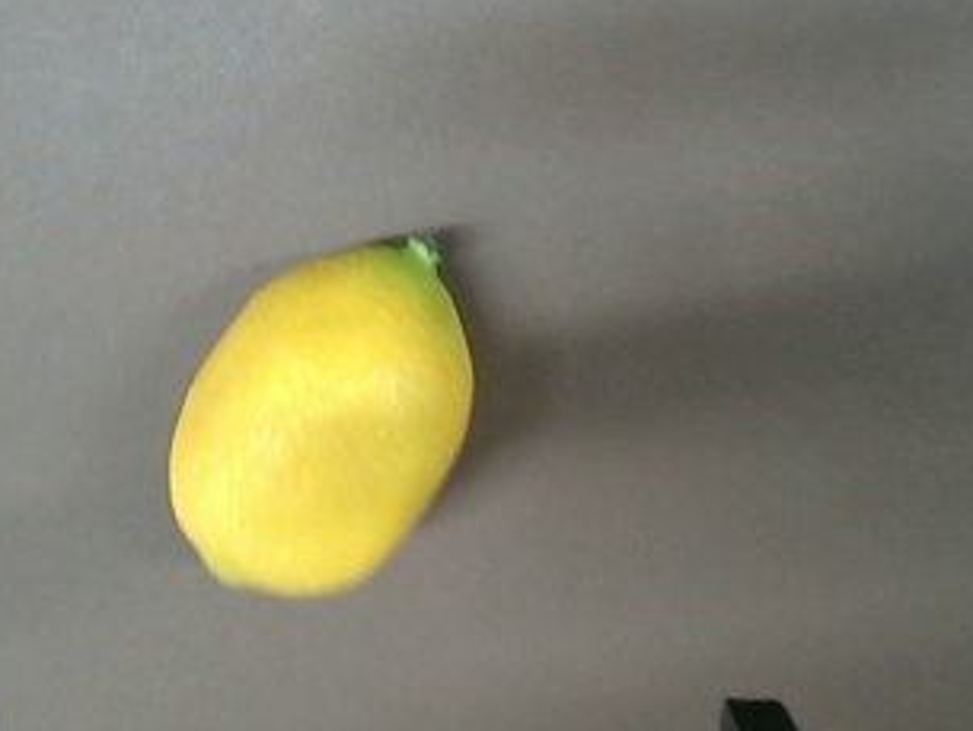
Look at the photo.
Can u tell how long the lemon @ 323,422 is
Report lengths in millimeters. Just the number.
86
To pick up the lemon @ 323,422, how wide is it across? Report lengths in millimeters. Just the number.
61
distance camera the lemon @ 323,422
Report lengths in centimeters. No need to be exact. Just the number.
27
